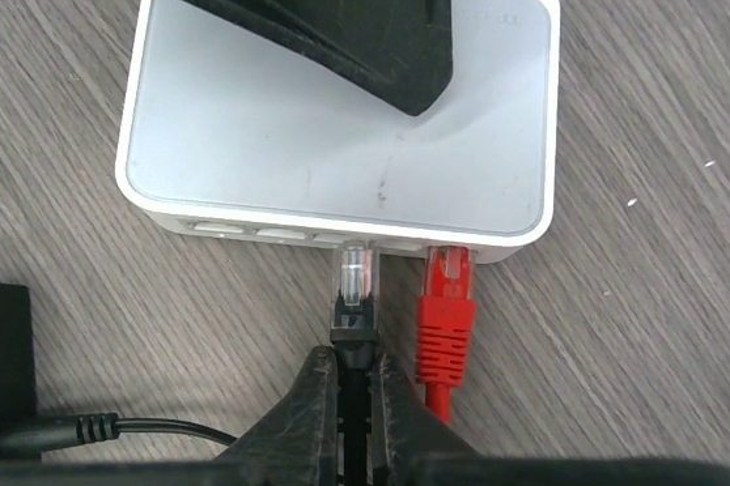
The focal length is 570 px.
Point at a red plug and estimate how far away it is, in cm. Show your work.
Pixel: (448, 310)
Edge pixels: (417, 334), (468, 336)
Apparent size = sqrt((468 - 417)^2 + (336 - 334)^2) = 51 px
Real size: about 1.2 cm
Depth = focal length * real size / apparent size = 570 * 1.2 / 51 = 13.4 cm
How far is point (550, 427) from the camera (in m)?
0.158
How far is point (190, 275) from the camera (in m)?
0.153
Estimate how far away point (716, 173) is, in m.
0.166
